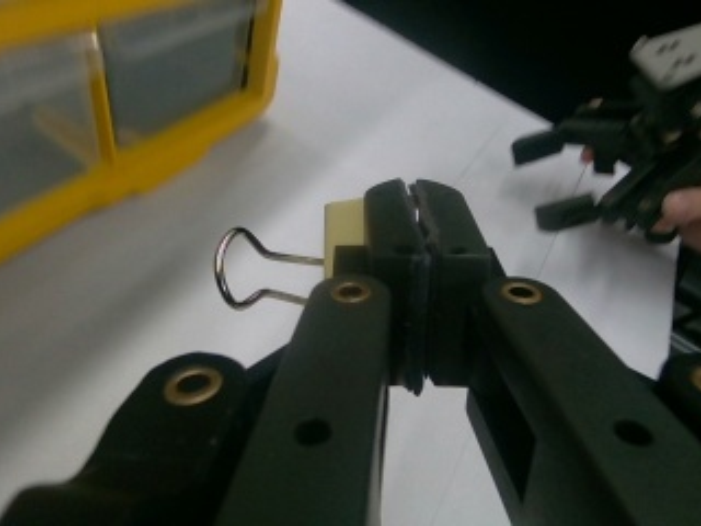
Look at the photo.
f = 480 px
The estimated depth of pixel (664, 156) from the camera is 31 centimeters.
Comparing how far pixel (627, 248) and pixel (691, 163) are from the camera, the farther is pixel (627, 248).
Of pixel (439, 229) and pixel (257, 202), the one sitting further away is pixel (257, 202).
